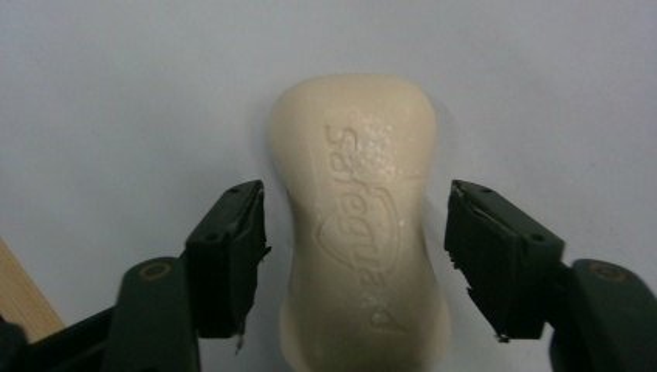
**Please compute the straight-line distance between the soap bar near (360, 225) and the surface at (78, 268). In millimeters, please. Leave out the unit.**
108

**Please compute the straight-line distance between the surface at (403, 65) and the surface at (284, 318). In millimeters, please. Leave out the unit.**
95

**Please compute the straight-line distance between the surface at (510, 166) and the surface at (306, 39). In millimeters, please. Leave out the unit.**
89

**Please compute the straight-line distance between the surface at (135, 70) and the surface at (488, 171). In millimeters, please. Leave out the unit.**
135

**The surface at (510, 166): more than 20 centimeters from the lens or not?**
no

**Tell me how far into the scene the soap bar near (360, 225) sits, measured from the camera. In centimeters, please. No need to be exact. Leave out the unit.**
8

